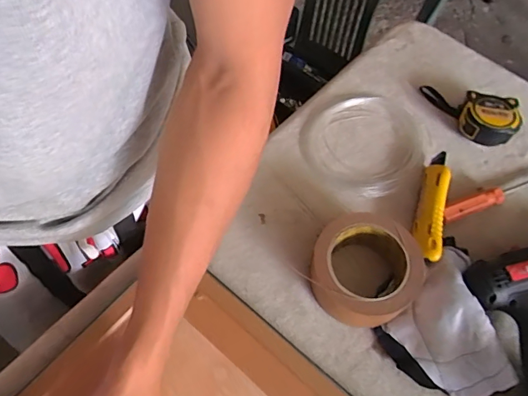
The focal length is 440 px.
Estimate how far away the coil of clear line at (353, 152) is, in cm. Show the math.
Opposite edges: (299, 145), (422, 145)
Real span ≈ 15.7 cm
Span in the image = 422 - 299 = 123 px
Distance from the camera = focal length × real span / span in the image = 440 × 15.7 / 123 = 56.2 cm
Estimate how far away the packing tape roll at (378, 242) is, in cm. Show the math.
Opposite edges: (309, 270), (426, 270)
Real span ≈ 12.1 cm
Span in the image = 426 - 309 = 117 px
Distance from the camera = focal length × real span / span in the image = 440 × 12.1 / 117 = 45.5 cm
